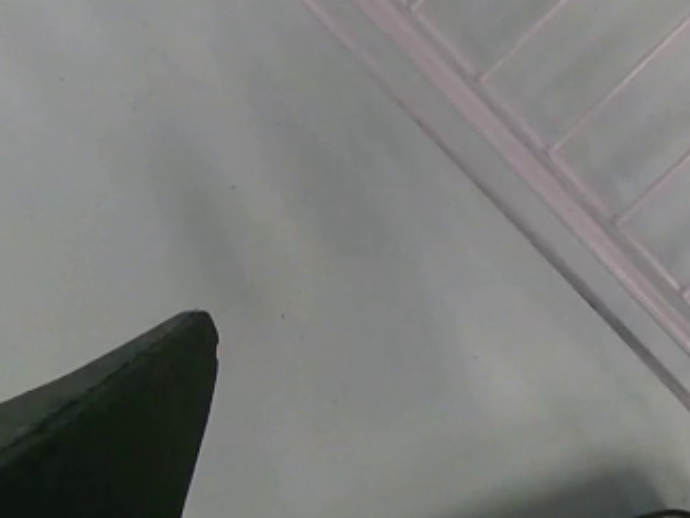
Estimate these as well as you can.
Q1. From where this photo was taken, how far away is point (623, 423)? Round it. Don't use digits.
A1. Twenty-six centimetres.

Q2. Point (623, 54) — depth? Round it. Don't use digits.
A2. Twenty-five centimetres.

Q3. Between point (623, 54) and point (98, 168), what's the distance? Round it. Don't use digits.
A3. Seventeen centimetres.

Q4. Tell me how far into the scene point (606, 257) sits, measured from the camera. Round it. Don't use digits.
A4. Twenty-six centimetres.

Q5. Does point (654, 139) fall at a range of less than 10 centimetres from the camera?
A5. No.

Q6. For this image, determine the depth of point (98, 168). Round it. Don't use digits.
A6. Twenty-eight centimetres.

